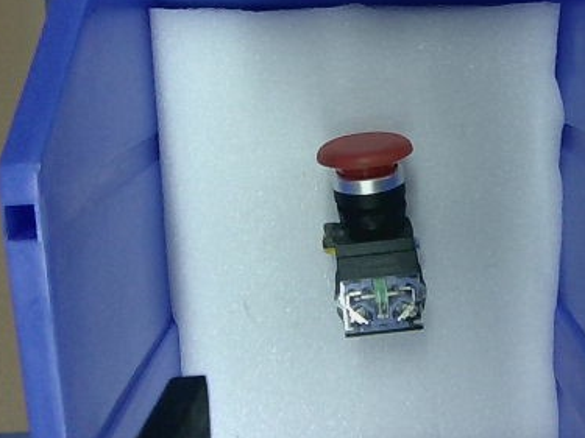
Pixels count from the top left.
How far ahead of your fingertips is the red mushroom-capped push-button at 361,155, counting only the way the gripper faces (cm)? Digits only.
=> 12
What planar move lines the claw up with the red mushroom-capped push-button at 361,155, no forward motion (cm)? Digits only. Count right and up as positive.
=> (-2, 4)
